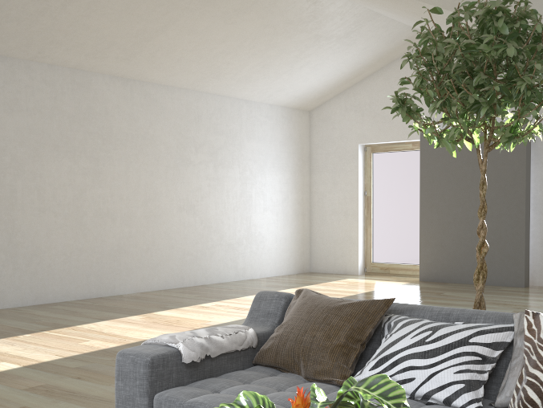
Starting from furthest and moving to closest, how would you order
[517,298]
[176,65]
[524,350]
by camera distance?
[176,65]
[517,298]
[524,350]

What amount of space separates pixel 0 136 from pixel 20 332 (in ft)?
8.48

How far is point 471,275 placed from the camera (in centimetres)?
1011

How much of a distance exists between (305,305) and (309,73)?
324 inches

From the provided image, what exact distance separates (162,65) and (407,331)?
23.8 ft

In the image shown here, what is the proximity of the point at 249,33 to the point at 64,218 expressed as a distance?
3229 mm

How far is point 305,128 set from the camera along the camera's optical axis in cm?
1225

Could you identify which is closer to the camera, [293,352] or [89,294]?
[293,352]

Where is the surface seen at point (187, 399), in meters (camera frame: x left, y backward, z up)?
(0.30, -2.50, -0.69)

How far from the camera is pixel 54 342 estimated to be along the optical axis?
19.1 ft

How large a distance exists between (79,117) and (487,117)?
6613mm

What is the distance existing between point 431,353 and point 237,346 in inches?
34.0

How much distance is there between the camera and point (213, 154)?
10.5m

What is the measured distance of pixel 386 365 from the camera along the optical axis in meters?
2.50

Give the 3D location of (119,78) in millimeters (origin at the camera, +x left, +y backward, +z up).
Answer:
(1919, -9209, 1584)

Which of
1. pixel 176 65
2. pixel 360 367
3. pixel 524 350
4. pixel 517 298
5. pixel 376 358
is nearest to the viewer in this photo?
pixel 524 350

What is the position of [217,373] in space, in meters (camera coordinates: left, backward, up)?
(0.22, -2.87, -0.69)

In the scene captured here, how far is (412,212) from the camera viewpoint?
445 inches

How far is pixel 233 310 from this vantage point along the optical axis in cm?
762

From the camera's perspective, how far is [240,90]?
35.0ft

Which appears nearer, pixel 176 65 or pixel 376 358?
pixel 376 358

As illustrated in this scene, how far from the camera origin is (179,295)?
29.7 feet

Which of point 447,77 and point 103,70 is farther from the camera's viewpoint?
point 103,70
